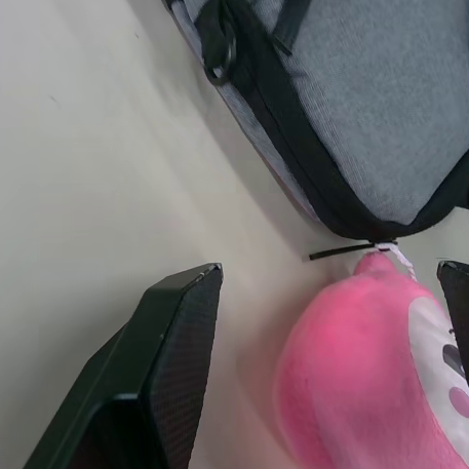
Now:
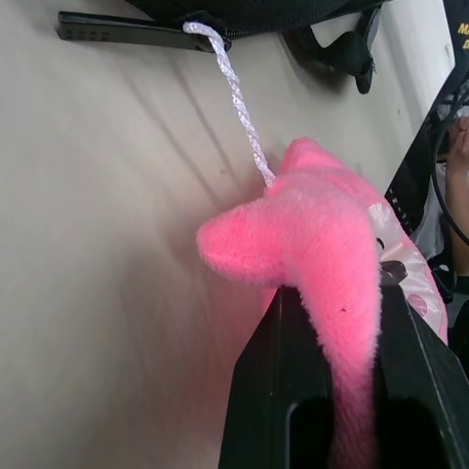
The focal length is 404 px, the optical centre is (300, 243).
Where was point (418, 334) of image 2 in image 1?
on the gripper
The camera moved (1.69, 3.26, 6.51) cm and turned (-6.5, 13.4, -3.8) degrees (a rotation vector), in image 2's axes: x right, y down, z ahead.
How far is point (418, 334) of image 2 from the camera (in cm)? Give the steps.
Match in image 1: it moves with the camera, so can't triangulate
Estimated depth ≈ 6.4 cm
